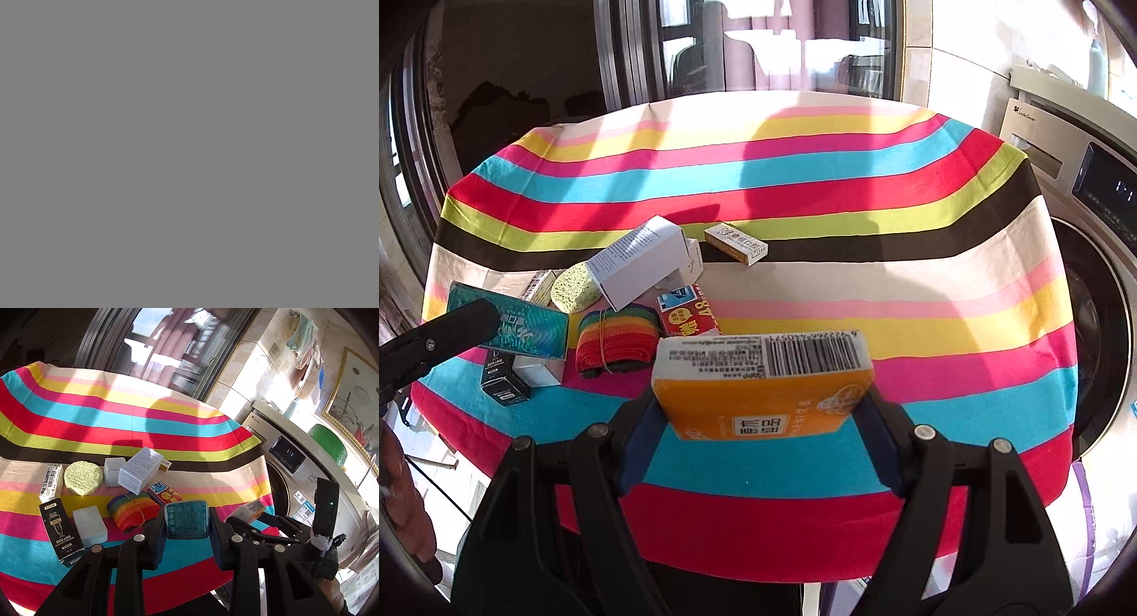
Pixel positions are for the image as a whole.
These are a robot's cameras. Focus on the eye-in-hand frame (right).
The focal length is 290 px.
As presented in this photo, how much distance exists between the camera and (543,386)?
0.653 feet

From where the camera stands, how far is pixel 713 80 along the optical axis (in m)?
0.582

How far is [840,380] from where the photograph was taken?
0.086m

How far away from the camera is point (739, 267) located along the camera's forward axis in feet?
1.014

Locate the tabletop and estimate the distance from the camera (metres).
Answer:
[972, 265], 0.269 metres

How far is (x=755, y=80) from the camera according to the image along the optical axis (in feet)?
1.938

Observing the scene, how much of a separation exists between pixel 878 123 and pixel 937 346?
39.2cm

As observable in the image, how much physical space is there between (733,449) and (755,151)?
0.422 metres

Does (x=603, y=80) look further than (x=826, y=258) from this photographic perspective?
Yes

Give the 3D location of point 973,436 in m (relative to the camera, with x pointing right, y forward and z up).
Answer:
(0.157, 0.156, -0.106)

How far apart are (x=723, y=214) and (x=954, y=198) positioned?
0.312 meters

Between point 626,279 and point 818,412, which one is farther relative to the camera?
point 626,279

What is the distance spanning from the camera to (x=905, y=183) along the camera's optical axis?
1.164ft

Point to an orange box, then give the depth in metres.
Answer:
(762, 378), 0.083 metres

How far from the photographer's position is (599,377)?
0.210 m

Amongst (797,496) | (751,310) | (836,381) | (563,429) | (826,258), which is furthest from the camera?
(826,258)

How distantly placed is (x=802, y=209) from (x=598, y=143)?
420 millimetres

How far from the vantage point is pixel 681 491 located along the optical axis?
0.149 meters

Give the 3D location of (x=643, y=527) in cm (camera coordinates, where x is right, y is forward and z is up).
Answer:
(-7.6, 12.9, -14.7)
